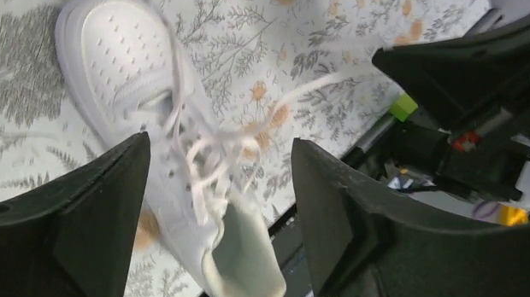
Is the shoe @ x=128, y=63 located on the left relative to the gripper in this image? Yes
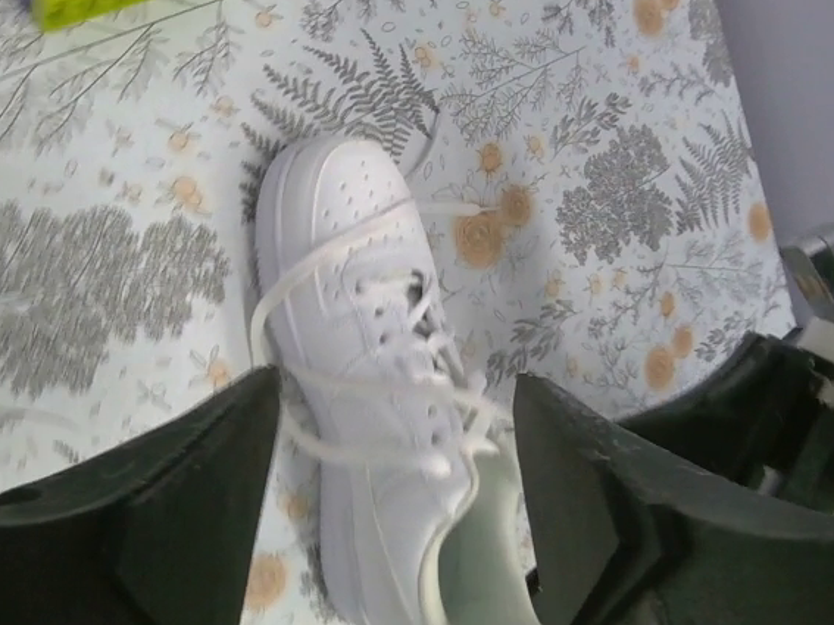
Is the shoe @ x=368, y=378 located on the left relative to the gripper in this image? Yes
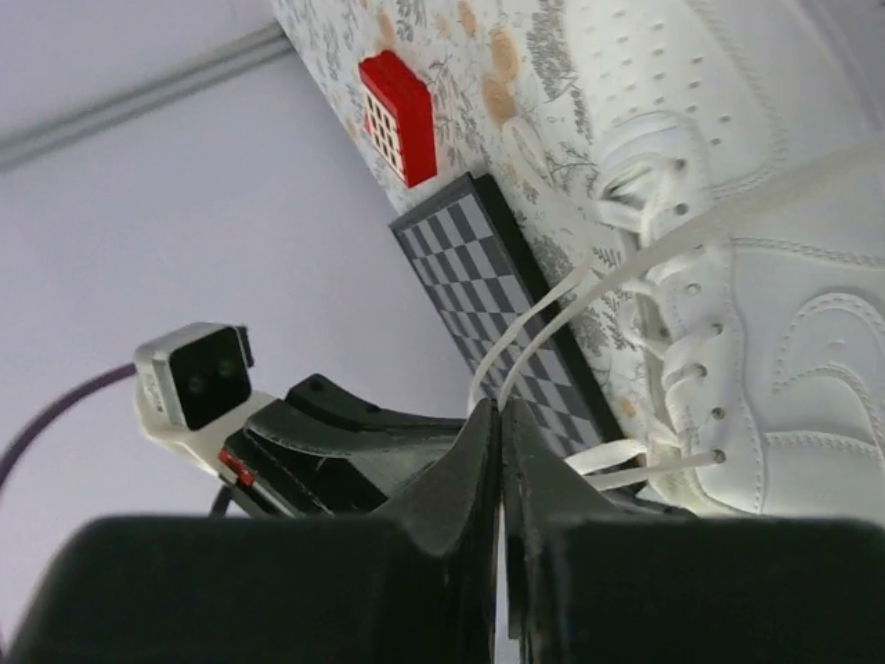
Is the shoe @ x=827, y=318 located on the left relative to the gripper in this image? No
